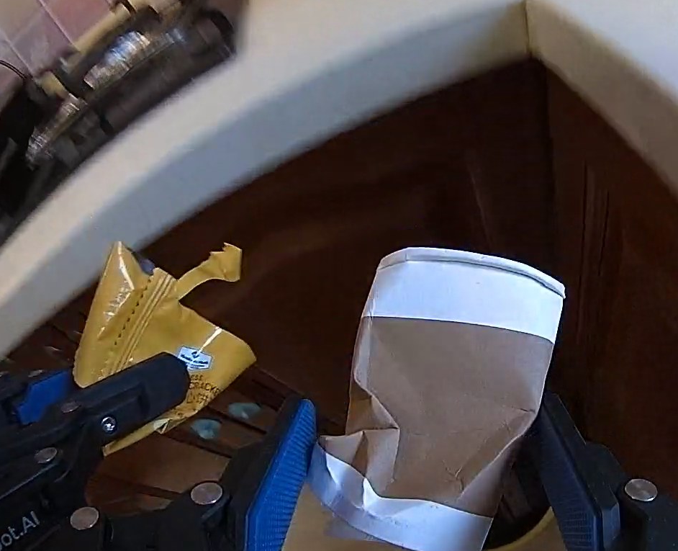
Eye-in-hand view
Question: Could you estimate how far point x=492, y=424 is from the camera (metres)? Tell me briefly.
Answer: About 0.093m from the camera.

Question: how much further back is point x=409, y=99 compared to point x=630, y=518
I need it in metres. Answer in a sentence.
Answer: It's 0.217m farther away.

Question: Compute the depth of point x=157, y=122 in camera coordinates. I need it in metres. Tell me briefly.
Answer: Around 0.314m.

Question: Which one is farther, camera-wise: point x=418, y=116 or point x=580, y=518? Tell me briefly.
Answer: Point x=418, y=116.

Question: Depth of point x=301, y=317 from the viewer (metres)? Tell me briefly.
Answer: Approximately 0.465m.

